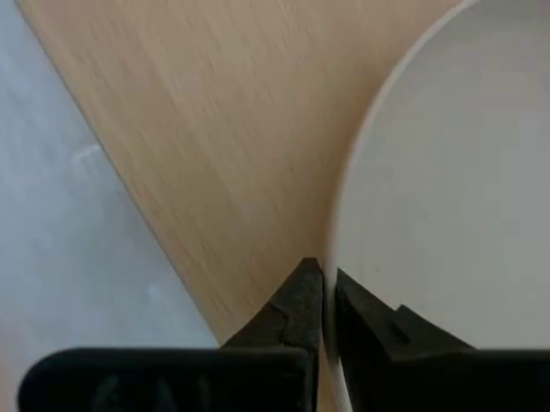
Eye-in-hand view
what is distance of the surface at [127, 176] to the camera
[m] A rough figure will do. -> 0.10 m
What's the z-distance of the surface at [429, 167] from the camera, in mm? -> 122 mm
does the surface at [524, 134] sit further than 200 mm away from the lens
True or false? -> False
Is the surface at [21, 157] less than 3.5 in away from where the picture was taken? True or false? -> False
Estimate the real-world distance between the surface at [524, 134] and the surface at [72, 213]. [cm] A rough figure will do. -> 24 cm
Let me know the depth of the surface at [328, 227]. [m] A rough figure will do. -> 0.12 m
